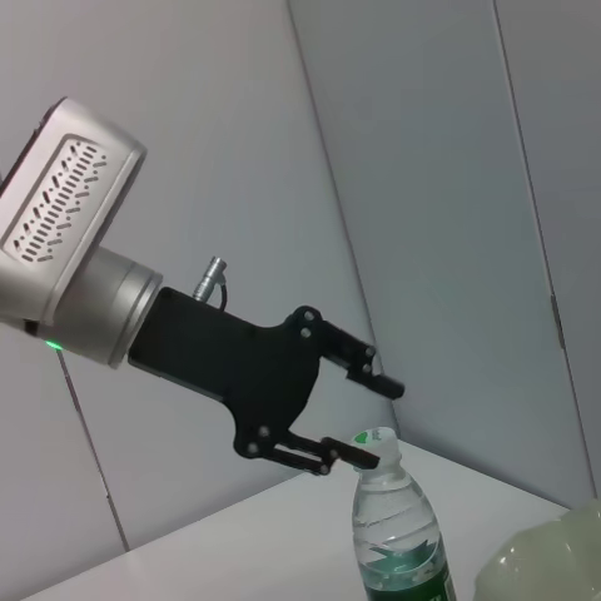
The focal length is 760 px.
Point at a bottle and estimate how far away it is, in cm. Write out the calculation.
Position in the image: (397, 532)
Endpoints: (353, 528), (432, 510)
Apparent span = sqrt((432 - 353)**2 + (528 - 510)**2) = 81 px
Real span ~ 5.4 cm
Depth = focal length * real span / apparent span = 760 * 5.4 / 81 = 50.7 cm
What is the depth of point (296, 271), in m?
0.926
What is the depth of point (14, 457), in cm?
79.0
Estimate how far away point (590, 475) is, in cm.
66.0
